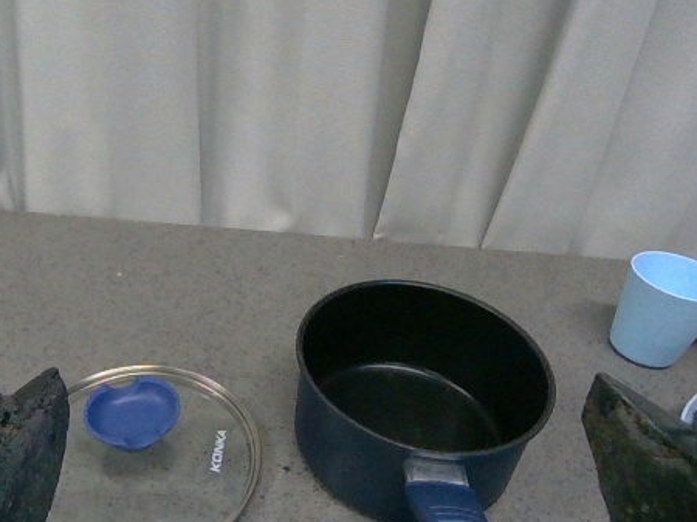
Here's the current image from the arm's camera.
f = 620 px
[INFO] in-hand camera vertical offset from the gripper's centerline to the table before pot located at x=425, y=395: down by 25.9 cm
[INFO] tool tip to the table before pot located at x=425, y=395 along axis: 29.9 cm
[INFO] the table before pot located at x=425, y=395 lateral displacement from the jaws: right by 11.8 cm
